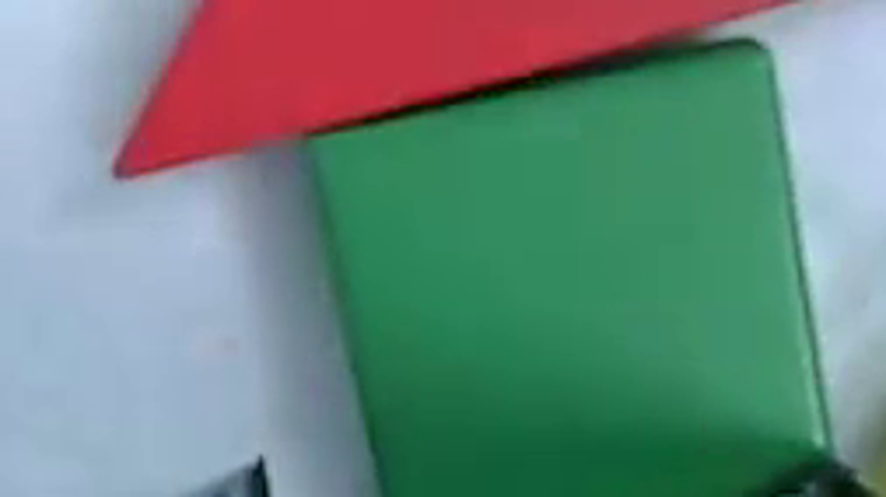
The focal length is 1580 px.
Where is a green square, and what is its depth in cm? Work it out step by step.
Location: (572, 299)
Endpoints: (349, 352), (803, 263)
Size in the image = √((803 − 349)² + (352 − 263)²) = 463 px
Real size ≈ 3.4 cm
Distance = focal length × real size ÷ size in the image = 1580 × 3.4 ÷ 463 = 11.6 cm
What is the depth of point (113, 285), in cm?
12.5
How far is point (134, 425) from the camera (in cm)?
12.7
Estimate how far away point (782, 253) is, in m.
0.117
